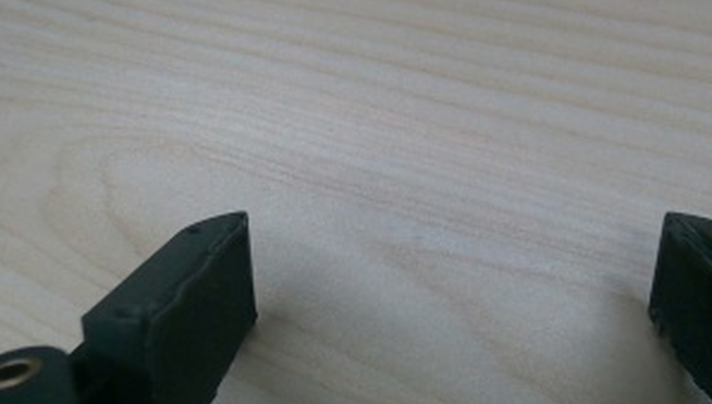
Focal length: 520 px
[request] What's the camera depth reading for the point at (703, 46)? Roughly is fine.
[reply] The camera is separated from the point at (703, 46) by 13 cm.
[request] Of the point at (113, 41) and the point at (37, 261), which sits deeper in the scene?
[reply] Of the point at (113, 41) and the point at (37, 261), the one farther from the camera is the point at (113, 41).
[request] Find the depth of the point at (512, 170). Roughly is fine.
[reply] From the viewpoint of this photo, the point at (512, 170) is 12 cm away.
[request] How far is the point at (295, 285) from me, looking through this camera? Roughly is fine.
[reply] Looking through the camera, the point at (295, 285) is about 11 cm away.
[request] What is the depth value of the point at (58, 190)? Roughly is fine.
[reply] The camera is separated from the point at (58, 190) by 13 cm.
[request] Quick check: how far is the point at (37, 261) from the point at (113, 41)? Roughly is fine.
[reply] The 3D distance between the point at (37, 261) and the point at (113, 41) comes to 7 cm.
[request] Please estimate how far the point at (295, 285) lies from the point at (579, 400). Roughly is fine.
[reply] Straight-line distance, the point at (295, 285) to the point at (579, 400): 6 cm.
